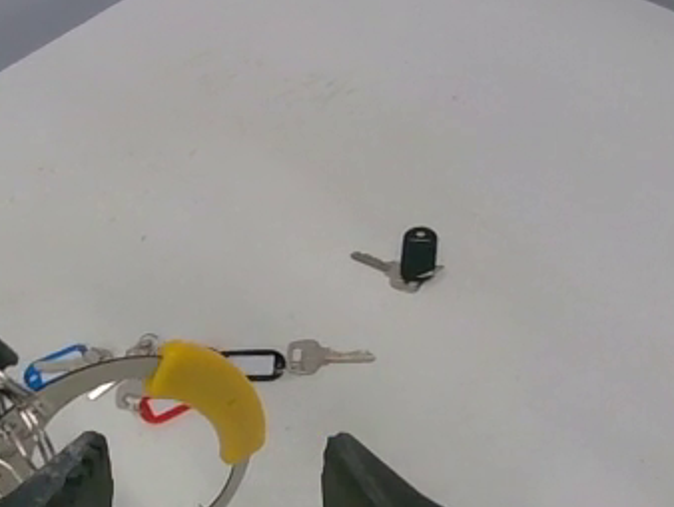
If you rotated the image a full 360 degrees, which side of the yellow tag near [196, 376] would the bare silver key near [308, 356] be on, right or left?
right
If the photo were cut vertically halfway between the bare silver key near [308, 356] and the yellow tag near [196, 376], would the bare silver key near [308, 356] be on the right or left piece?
right
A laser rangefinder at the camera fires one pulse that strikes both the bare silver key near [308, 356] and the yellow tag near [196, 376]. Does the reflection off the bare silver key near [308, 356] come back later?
yes
